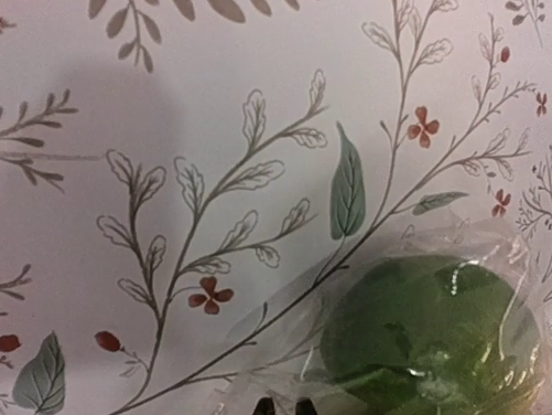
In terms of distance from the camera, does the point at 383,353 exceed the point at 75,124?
yes
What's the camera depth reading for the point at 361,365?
0.122 m
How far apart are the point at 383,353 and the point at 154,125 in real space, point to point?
0.105 m
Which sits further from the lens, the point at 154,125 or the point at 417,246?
the point at 417,246
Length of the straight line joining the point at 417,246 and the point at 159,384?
0.101 m
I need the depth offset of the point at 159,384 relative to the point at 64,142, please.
0.025 m
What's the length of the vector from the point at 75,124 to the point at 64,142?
0.005 m
